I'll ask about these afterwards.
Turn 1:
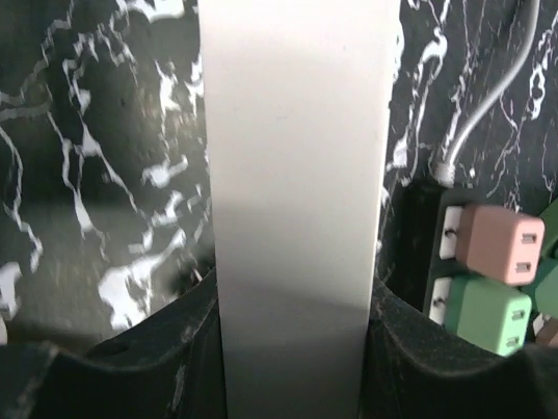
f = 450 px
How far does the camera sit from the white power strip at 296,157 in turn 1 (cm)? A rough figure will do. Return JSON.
{"result_cm": 8}
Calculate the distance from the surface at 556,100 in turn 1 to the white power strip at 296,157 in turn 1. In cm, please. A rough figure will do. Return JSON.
{"result_cm": 39}
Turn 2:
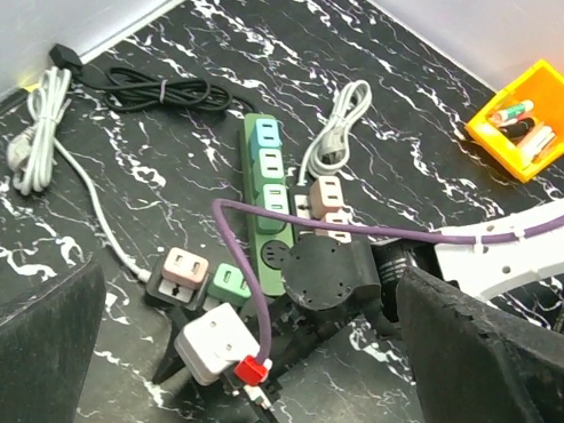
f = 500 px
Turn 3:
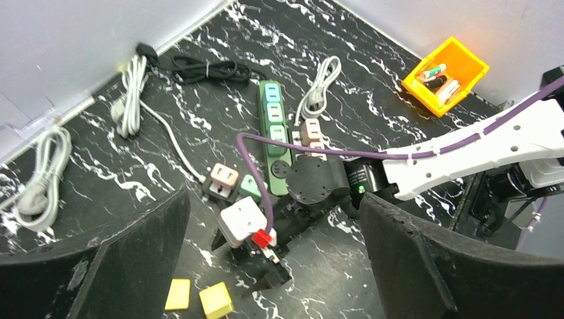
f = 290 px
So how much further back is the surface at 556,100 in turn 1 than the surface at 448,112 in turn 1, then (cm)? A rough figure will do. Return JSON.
{"result_cm": 6}
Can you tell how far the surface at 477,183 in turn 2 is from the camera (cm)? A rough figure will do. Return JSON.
{"result_cm": 75}
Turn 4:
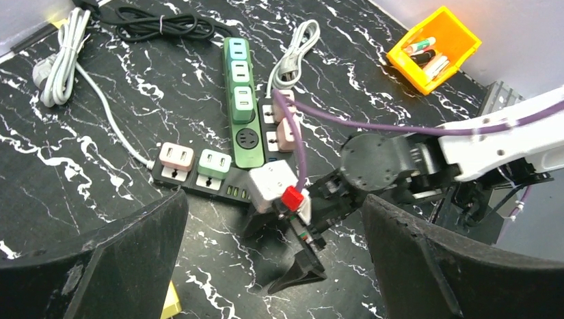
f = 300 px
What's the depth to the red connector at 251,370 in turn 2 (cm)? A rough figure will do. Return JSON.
{"result_cm": 33}
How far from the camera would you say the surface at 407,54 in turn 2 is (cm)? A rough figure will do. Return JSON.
{"result_cm": 84}
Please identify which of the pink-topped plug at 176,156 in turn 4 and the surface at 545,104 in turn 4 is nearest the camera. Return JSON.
{"result": "surface at 545,104 in turn 4"}
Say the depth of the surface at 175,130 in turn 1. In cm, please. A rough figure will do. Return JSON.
{"result_cm": 22}
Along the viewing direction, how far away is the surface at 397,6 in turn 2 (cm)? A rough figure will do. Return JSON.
{"result_cm": 89}
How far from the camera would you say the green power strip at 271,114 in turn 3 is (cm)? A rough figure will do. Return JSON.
{"result_cm": 51}
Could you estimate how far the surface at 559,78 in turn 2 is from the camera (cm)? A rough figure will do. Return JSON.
{"result_cm": 79}
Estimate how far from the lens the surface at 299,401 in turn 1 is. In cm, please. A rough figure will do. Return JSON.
{"result_cm": 10}
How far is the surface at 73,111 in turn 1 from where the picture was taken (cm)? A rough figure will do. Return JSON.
{"result_cm": 20}
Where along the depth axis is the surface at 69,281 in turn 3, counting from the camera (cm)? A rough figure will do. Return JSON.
{"result_cm": 7}
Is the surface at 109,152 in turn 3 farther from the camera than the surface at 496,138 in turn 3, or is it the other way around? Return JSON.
{"result": "surface at 109,152 in turn 3"}
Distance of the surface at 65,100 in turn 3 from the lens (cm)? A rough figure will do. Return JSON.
{"result_cm": 52}
